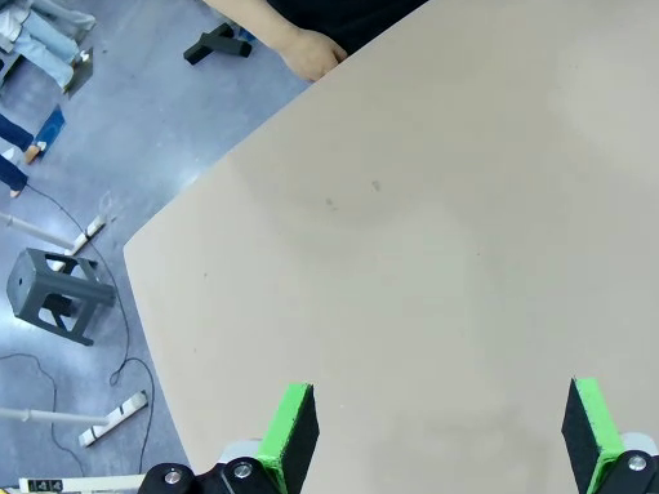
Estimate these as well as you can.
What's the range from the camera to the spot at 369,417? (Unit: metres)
The camera is 0.436 metres from the spot at 369,417.

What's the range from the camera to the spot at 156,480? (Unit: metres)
The camera is 0.088 metres from the spot at 156,480.

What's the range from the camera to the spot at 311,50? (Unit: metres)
The camera is 0.632 metres from the spot at 311,50.

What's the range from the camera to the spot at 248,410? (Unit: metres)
The camera is 0.499 metres from the spot at 248,410.

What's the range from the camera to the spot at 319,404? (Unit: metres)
The camera is 0.464 metres from the spot at 319,404.

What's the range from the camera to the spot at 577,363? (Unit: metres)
The camera is 0.362 metres from the spot at 577,363.

